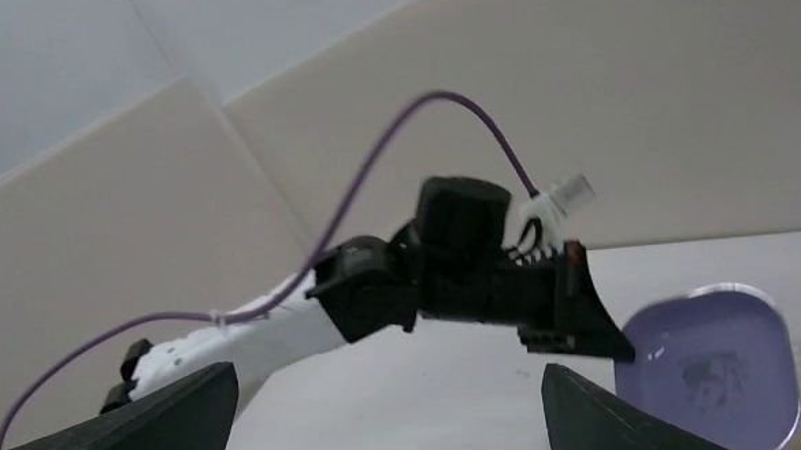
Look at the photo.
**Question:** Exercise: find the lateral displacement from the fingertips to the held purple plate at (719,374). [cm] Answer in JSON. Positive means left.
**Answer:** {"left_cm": -27.2}

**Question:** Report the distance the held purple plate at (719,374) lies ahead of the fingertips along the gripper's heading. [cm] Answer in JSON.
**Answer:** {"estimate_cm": 17.1}

